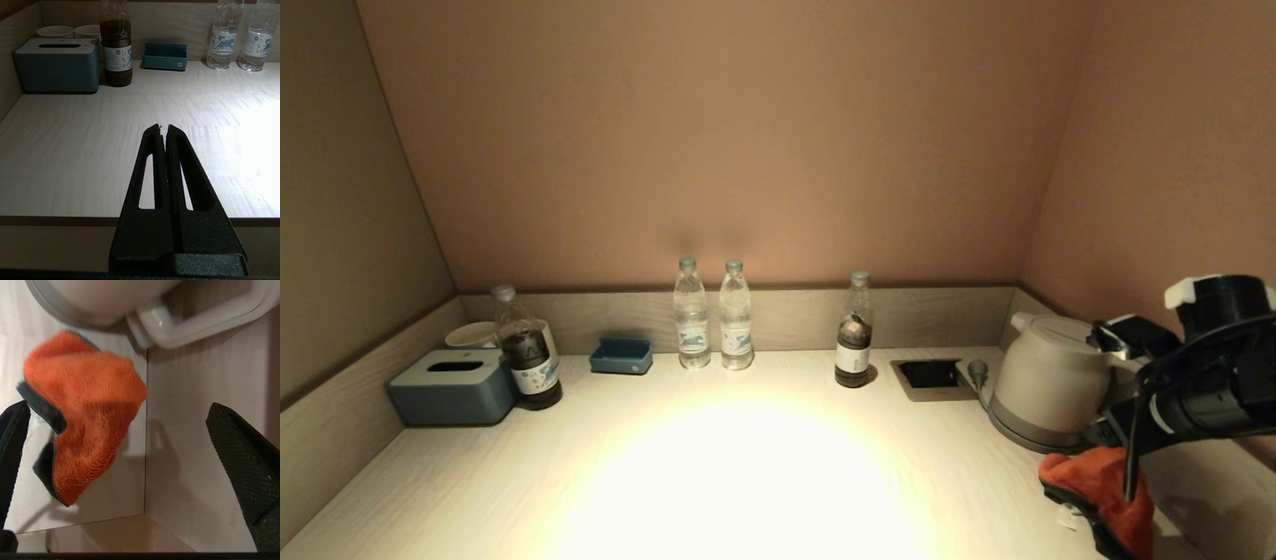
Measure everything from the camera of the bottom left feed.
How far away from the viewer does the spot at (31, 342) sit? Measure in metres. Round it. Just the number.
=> 0.25
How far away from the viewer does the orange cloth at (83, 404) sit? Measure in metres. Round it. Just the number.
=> 0.21
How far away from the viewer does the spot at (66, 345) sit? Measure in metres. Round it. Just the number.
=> 0.24
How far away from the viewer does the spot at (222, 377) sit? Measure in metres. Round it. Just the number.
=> 0.21
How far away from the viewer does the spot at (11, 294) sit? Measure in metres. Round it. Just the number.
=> 0.23
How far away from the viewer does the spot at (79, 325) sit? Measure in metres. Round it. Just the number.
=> 0.26
